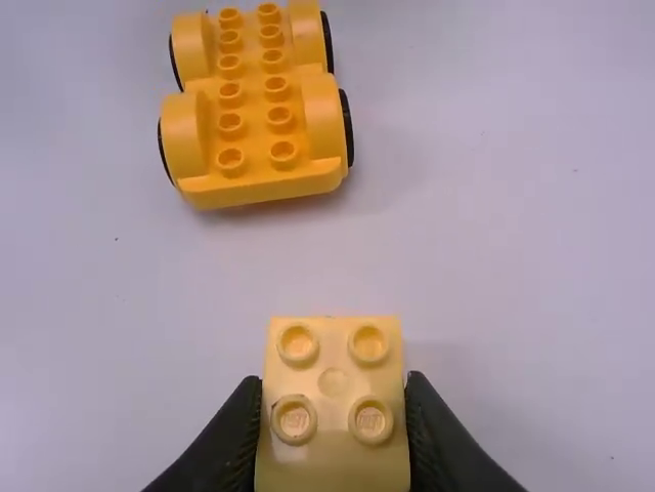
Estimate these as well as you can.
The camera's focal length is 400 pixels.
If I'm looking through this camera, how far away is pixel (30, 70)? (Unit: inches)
Approximately 7.4 inches.

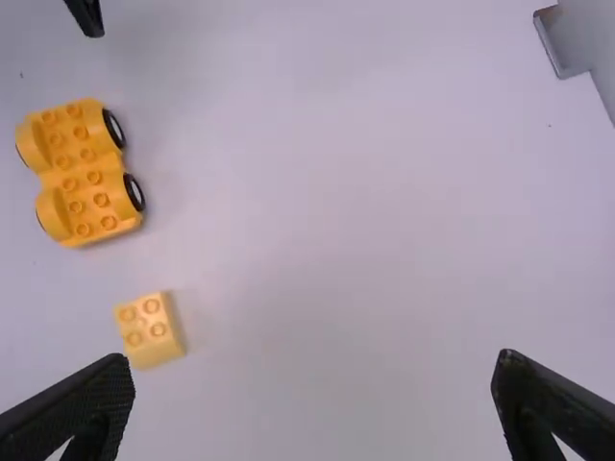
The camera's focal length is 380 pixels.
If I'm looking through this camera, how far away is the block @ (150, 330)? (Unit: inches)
Approximately 9.5 inches.

